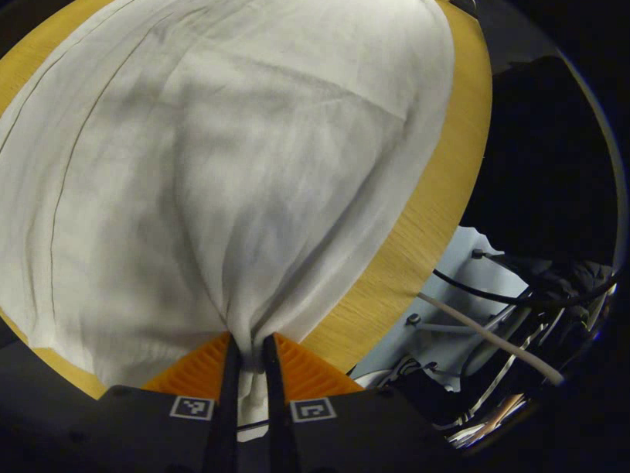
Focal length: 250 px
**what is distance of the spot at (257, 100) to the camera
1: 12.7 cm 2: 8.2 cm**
1

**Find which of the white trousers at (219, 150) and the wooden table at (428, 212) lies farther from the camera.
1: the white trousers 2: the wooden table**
2

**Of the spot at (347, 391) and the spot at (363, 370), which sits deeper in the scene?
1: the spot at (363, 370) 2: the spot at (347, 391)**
1

